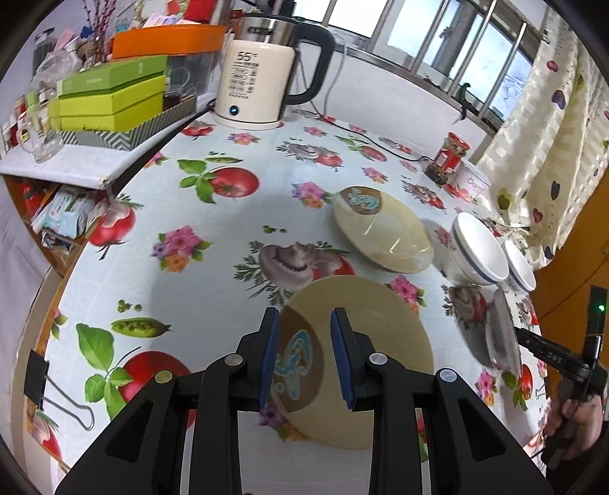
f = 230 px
how far apart pixel <203, 337> and pixel <346, 230>
I need it in metres.
0.181m
how far away is pixel <298, 313> from the camera in this shot
I need it in metres.
0.177m
i need the depth for pixel <477, 151>
I need it in metres.
0.585m
